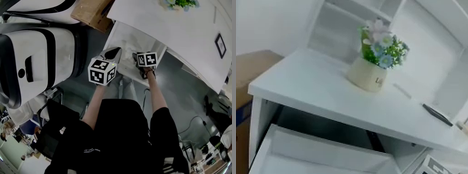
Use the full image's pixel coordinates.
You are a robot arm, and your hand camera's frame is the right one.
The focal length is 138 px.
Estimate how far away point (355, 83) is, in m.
0.394
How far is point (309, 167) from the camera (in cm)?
32.6
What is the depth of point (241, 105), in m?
0.323
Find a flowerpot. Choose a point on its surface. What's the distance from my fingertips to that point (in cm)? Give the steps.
Where the fingertips would meet: pixel (350, 171), depth ≈ 11.0 cm
Flowerpot: pixel (369, 74), depth ≈ 37.8 cm
Forward = object depth - fingertip depth = 37.8 - 11.0 = 26.8 cm
Right of the fingertips ≈ 7.3 cm
Down from the fingertips ≈ -14.7 cm
Distance = √(forward² + right² + down²) = √(26.8² + 7.3² + (-14.7)²) = 31.4 cm
